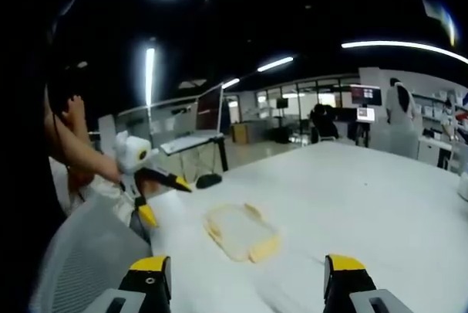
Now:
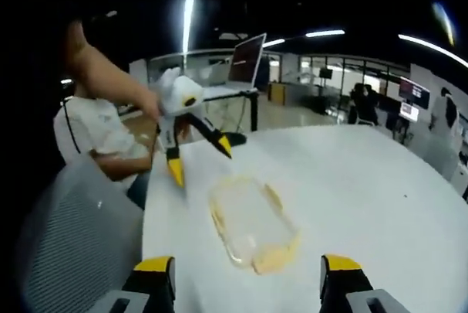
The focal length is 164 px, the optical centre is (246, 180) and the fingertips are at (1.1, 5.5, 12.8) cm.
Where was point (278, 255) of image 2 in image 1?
[265, 248]
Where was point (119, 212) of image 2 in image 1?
[130, 243]
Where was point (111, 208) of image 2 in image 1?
[123, 240]
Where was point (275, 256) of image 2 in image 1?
[264, 249]
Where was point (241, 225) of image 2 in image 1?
[232, 235]
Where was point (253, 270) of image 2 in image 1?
[249, 261]
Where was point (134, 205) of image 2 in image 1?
[141, 239]
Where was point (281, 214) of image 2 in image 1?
[261, 221]
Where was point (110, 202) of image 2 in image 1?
[122, 236]
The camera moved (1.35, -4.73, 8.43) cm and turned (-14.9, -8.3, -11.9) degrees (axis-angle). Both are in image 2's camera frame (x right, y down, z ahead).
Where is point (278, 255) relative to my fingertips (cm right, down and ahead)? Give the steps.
Same point in image 1: (265, 248)
Lens distortion: small
With the camera's turn undone = (265, 248) rotated by (14.9, 8.3, 11.9) degrees = (278, 208)
Disparity in y = 208 - 255 = -47 px
Pixels from centre = 208 - 180 = 28 px
Depth = (focal length * move down - pixels from centre * move ahead) / disparity = (164 * (-4.73) - 28 * 8.43) / (-47) = (-775.72 - 236.04) / (-47) = -1011.76 / (-47) = 21.5 cm
Right of the camera ~ 4.6 cm
Down from the camera ~ 10.7 cm
From the fingertips = (right, down, depth) - fingertips = (4.6, 10.7, 21.5) - (1.1, 5.5, 12.8) = (3.5, 5.2, 8.7) cm
Would the fingertips close on that exact spot? no
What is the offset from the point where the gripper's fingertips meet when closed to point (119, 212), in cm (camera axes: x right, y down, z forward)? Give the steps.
Same point in image 1: (130, 243)
Lens distortion: large, but it has little effect on this depth
With the camera's turn undone = (130, 243) rotated by (14.9, 8.3, 11.9) degrees = (162, 175)
Disparity in x = 162 - 119 = 43 px
Pixels from centre = 162 - 246 = -84 px
Depth = (focal length * move right - pixels from centre * move ahead) / disparity = (164 * 1.35 - (-84) * 8.43) / 43 = (221.4 - (-708.12)) / 43 = 929.52 / 43 = 21.6 cm
Right of the camera ~ -21.7 cm
Down from the camera ~ 5.4 cm
From the fingertips = (right, down, depth) - fingertips = (-21.7, 5.4, 21.6) - (1.1, 5.5, 12.8) = (-22.8, -0.1, 8.8) cm
Would the fingertips close on that exact spot? no
